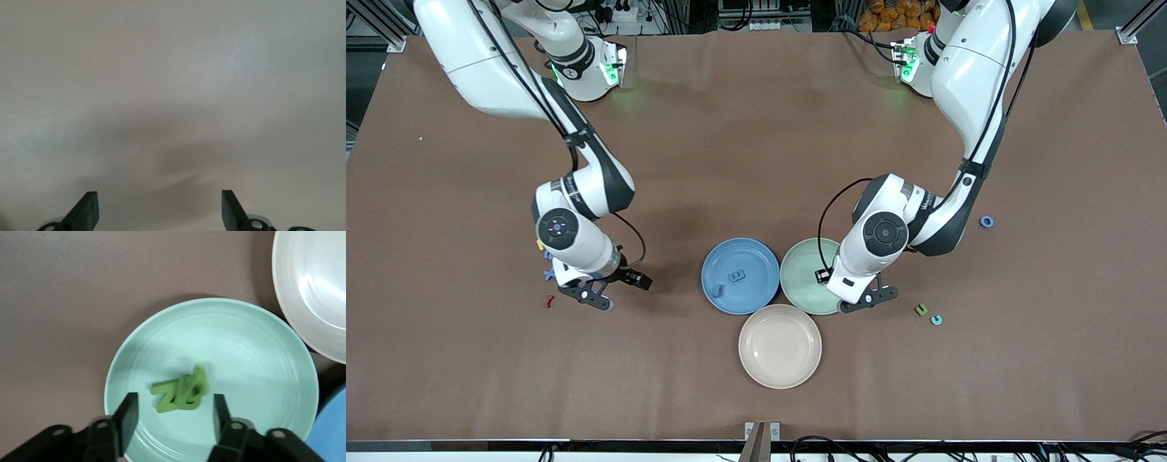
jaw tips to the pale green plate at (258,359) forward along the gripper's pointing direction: 6 centimetres
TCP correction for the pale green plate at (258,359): right: 8 centimetres and up: 2 centimetres
